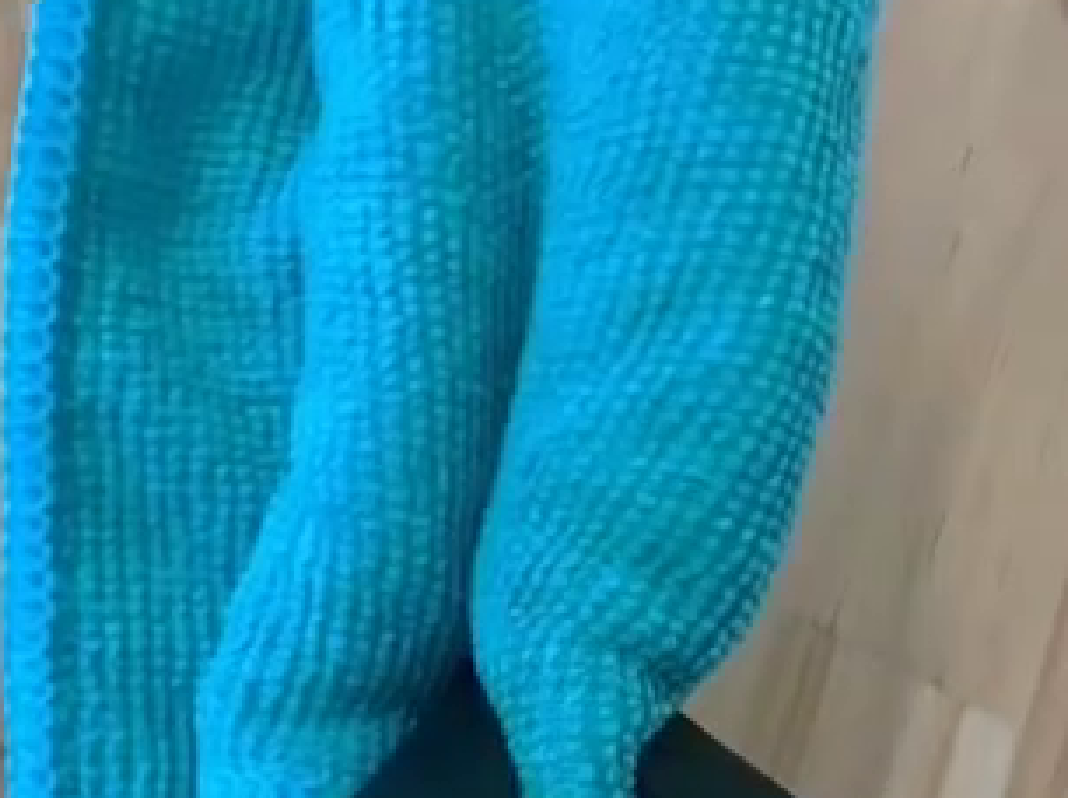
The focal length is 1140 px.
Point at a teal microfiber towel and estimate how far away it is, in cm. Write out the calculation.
Location: (439, 131)
Edge pixels: (4, 404), (799, 479)
Size in pixels = √((799 - 4)² + (479 - 404)²) = 799 px
Real size ≈ 6.5 cm
Depth = focal length · real size / size in pixels = 1140 · 6.5 / 799 = 9.3 cm
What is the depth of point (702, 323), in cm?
8.9
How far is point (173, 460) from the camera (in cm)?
9.7
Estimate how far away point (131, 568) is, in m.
0.095
